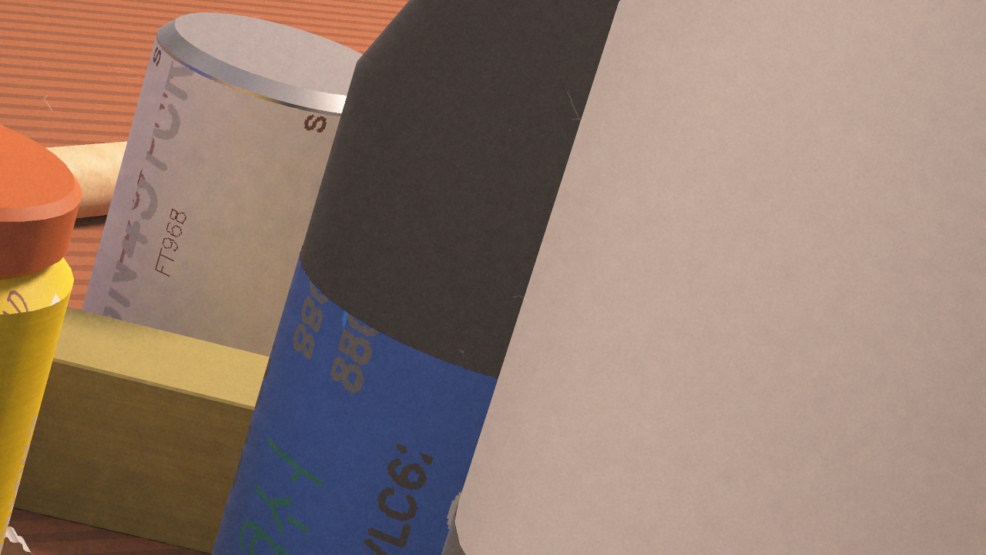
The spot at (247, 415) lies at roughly 74.0 cm from the camera.
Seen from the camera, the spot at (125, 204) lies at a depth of 81.1 cm.
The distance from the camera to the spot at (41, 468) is 73.9 cm.
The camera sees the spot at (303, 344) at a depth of 50.7 cm.
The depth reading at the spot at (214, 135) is 78.8 cm.
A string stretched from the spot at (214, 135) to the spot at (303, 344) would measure 28.9 cm.
